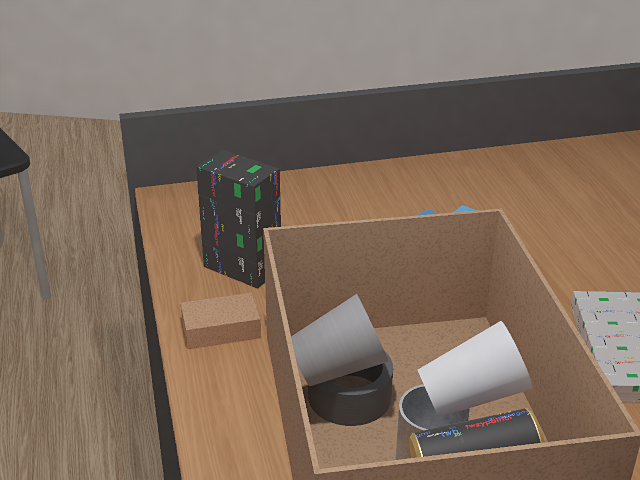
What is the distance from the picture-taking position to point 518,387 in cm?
96.5

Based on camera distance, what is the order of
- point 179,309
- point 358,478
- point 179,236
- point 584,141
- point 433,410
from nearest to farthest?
1. point 358,478
2. point 433,410
3. point 179,309
4. point 179,236
5. point 584,141

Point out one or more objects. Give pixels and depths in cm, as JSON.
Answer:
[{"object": "cup", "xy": [338, 344], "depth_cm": 104.1}]

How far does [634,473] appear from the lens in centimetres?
104.1

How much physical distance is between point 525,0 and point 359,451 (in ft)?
8.379

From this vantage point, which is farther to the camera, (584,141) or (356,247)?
(584,141)

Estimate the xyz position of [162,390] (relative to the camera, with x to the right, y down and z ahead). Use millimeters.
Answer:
(-301, 288, 1809)

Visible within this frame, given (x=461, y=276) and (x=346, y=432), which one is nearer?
(x=346, y=432)

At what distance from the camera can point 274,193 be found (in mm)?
1286

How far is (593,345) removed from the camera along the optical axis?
118.3 cm

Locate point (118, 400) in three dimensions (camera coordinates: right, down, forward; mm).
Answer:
(-516, 411, 2421)

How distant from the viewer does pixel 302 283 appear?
1.192 meters

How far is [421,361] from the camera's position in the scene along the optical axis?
1194 millimetres

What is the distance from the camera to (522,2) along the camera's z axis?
328.9 cm

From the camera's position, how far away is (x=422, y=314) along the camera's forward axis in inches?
49.23

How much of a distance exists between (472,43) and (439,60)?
134 mm

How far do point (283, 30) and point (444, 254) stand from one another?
242.4cm

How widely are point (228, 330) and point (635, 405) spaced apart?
0.509 metres
